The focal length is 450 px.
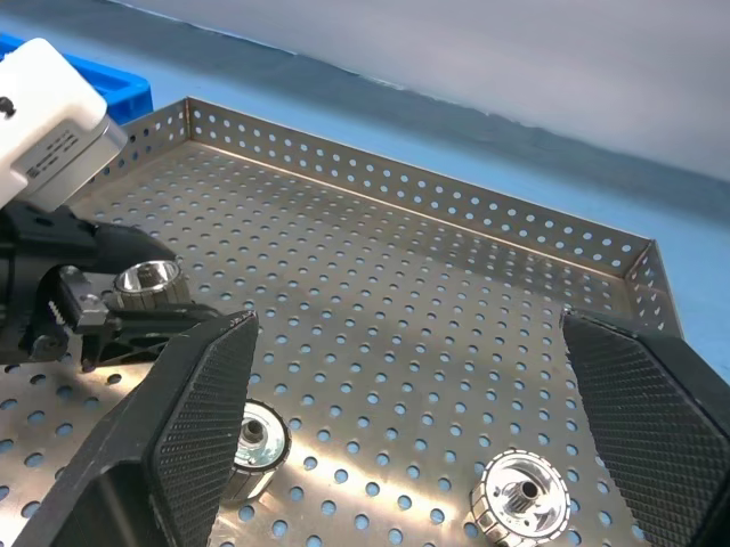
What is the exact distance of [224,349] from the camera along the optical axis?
81 mm

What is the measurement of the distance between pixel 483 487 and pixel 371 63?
0.607m

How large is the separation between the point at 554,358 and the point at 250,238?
22.8cm

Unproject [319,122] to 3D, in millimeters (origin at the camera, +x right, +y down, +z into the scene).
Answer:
(-45, -175, 517)

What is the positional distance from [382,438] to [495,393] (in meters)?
0.076

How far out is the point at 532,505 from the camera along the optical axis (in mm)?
189

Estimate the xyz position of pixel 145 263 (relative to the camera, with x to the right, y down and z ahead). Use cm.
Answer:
(-11.0, -0.6, 23.1)

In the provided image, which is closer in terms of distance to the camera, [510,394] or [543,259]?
[510,394]

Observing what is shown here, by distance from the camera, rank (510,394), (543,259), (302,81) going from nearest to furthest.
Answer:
1. (510,394)
2. (543,259)
3. (302,81)

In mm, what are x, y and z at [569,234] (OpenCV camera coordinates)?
(175, -34, 373)

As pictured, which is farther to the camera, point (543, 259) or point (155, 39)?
point (155, 39)

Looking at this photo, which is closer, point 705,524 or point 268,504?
point 705,524

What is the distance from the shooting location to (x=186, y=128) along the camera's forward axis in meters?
0.422

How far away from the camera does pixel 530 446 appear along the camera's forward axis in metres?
0.238

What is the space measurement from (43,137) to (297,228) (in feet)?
0.725

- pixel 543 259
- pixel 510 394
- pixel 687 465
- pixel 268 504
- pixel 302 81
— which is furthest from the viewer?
pixel 302 81

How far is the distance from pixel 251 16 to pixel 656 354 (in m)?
0.728

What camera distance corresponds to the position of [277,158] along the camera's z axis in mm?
418

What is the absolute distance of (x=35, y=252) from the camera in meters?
0.162

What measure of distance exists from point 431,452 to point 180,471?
185mm

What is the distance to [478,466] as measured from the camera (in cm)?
22.6

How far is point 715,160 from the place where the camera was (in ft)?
2.007

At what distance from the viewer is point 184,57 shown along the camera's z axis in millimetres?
605
